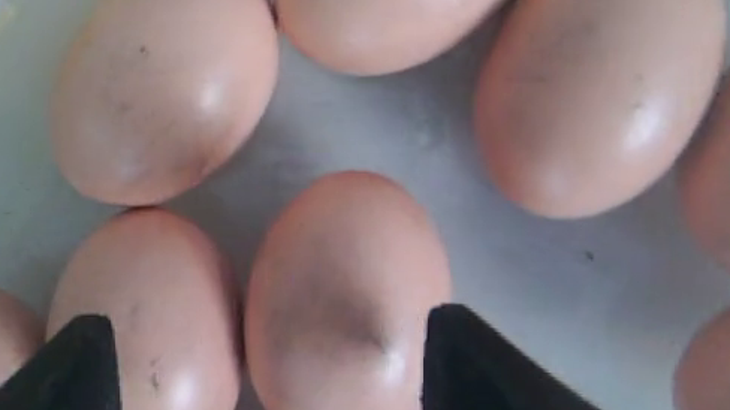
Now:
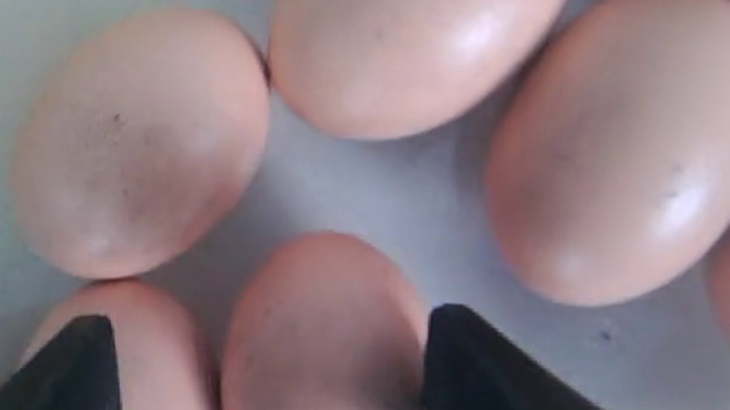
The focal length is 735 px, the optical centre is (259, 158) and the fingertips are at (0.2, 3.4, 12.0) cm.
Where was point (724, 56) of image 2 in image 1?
out of view
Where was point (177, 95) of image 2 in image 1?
[196, 37]
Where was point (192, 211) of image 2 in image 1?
[210, 147]
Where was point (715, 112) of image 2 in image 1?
[674, 31]
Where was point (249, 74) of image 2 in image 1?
[259, 18]
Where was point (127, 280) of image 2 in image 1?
[157, 208]
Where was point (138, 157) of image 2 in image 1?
[161, 97]
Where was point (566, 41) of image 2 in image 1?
out of view
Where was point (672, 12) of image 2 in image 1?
out of view
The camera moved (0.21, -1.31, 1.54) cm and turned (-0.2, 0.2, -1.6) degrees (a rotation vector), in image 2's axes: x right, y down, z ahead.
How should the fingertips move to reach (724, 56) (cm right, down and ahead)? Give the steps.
In image 1: out of view, so can't triangulate
Depth ≈ 11.6 cm
Right of the camera = (x − centre x) × depth ÷ focal length = (724 − 259) × 11.6 ÷ 735 = 7.3 cm
Down from the camera = (y − centre y) × depth ÷ focal length = (56 − 158) × 11.6 ÷ 735 = -1.6 cm
Offset = (right, down, depth) − fingertips = (7.3, -1.6, 11.6) − (0.2, 3.4, 12.0) = (7.1, -5.0, -0.4) cm
Would the fingertips close on that exact spot? no
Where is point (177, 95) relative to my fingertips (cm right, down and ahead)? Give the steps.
In image 1: (196, 37)
Lens distortion: small
Corrected for the turn = (196, 37) rotated by (0.2, -0.2, 1.6) degrees = (197, 33)
Disparity in y = 33 − 95 = -62 px
Pixels from centre = 33 − 158 = -125 px
Depth = (focal length × move down − pixels from centre × move ahead) ÷ disparity = (735 × (-1.31) − (-125) × 1.54) ÷ (-62) = (-962.85 − (-192.5)) ÷ (-62) = -770.35 ÷ (-62) = 12.4 cm
Right of the camera = (x − centre x) × depth ÷ focal length = (177 − 259) × 12.4 ÷ 735 = -1.4 cm
Down from the camera = (y − centre y) × depth ÷ focal length = (95 − 158) × 12.4 ÷ 735 = -1.1 cm
Offset = (right, down, depth) − fingertips = (-1.4, -1.1, 12.4) − (0.2, 3.4, 12.0) = (-1.6, -4.5, 0.4) cm
Would the fingertips close on that exact spot? no
